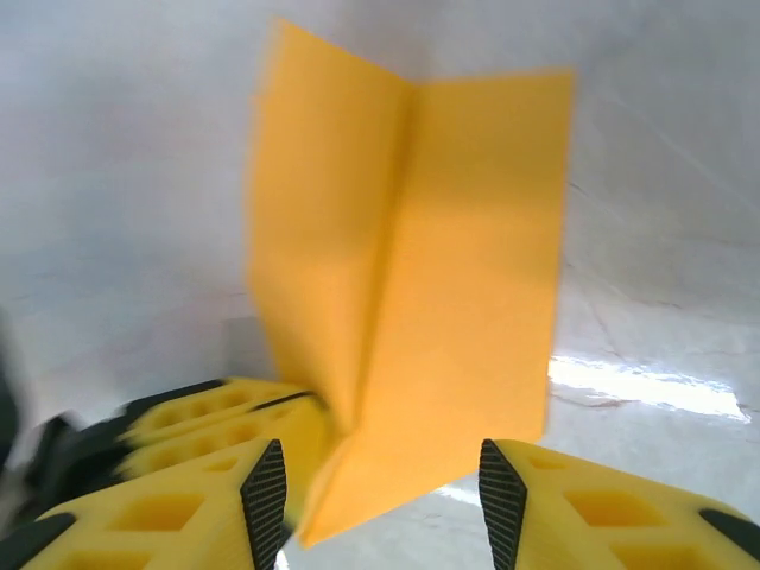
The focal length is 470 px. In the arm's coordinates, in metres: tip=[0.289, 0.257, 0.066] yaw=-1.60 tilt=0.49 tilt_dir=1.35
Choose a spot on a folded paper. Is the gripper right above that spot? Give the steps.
Folded paper: pixel (417, 272)
Where the gripper would land: (469, 341)
Offset right in the image ≈ -0.017 m
Offset up in the image ≈ 0.020 m
Image right, in the arm's axes = (cos(yaw), sin(yaw)) = (cos(-1.60), sin(-1.60)) = (-0.029, -1.000)
Image up, in the arm's axes = (-sin(yaw), cos(yaw)) = (1.000, -0.029)
Move = offset right × image right + offset up × image up = -0.017 × (-0.029, -1.000) + 0.020 × (1.000, -0.029) = (0.020, 0.016) m
Target = tip + move = (0.289, 0.257) + (0.020, 0.016) = (0.309, 0.273) m
Distance to move = √(0.020² + 0.016²) = 0.026 m
Lined up (within 0.02 m)? 0.026 ≥ 0.02, so no
